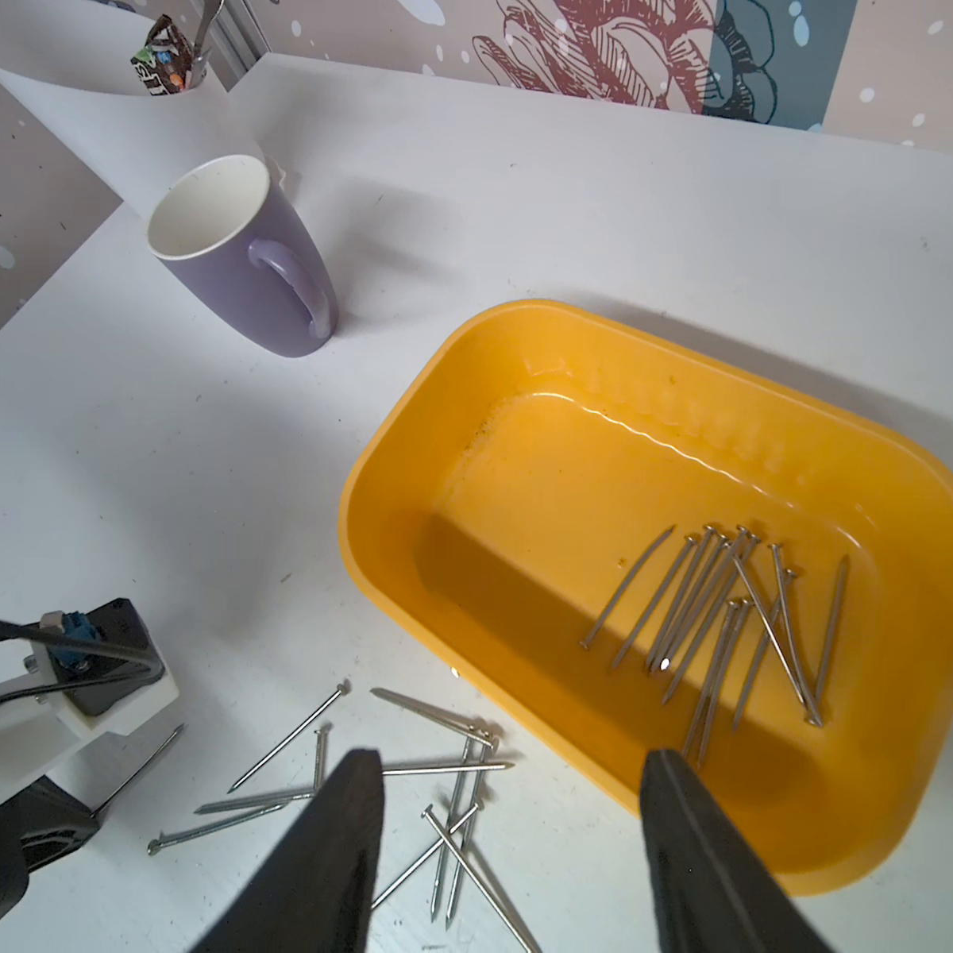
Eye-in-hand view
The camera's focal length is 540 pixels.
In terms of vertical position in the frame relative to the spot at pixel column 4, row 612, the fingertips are further down.
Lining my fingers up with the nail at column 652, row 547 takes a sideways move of 71mm right.
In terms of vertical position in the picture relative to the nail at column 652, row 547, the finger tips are further down.
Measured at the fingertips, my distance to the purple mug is 303mm.
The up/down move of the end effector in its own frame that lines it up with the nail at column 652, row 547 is 65mm down.
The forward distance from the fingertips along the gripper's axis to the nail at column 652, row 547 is 164mm.
